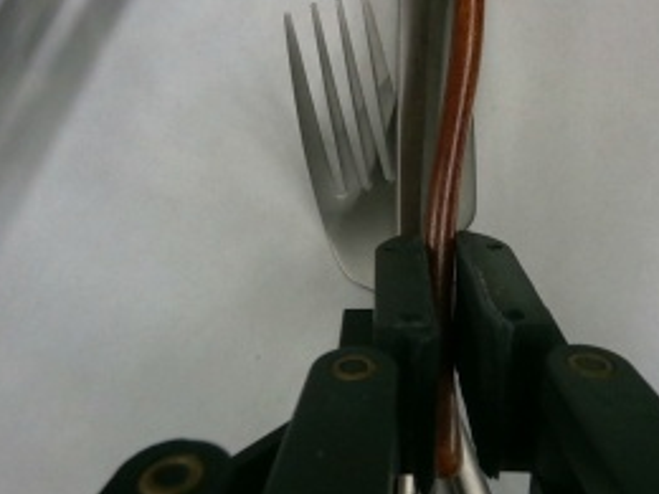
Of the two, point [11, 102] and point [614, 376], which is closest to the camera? point [614, 376]
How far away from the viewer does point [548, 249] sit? approximately 5.2 inches
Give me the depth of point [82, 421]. approximately 4.9 inches
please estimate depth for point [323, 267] approximately 5.1 inches
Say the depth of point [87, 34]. approximately 5.1 inches
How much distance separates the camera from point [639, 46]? approximately 5.4 inches
